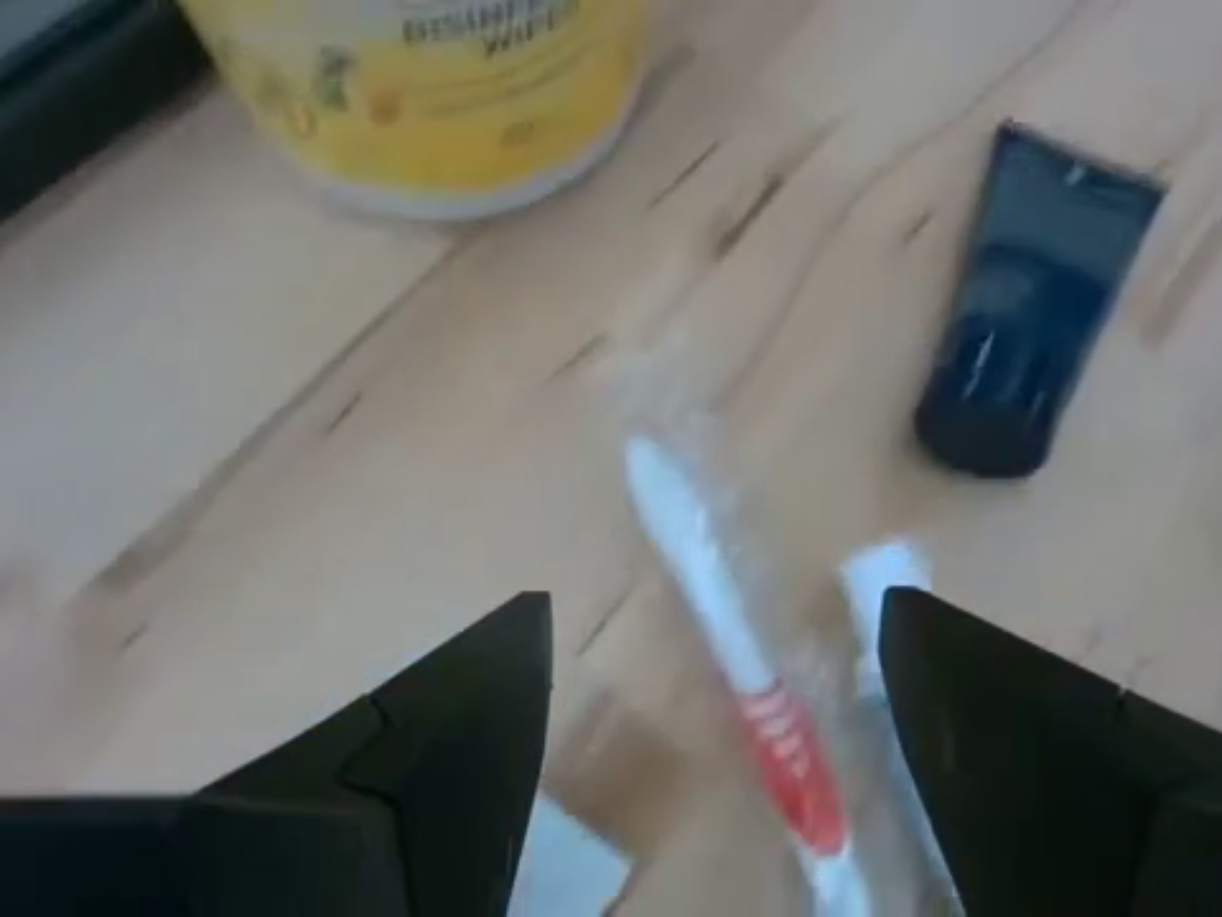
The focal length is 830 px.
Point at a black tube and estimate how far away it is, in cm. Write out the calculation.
Location: (1032, 370)
Endpoints: (959, 286), (1093, 341)
Apparent size = √((1093 − 959)² + (341 − 286)²) = 145 px
Real size ≈ 3.1 cm
Depth = focal length × real size / apparent size = 830 × 3.1 / 145 = 17.7 cm
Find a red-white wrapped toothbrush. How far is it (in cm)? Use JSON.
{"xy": [709, 625], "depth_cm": 17.8}
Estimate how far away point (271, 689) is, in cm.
17.4
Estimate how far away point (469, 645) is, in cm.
8.6
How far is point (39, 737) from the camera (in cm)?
17.0
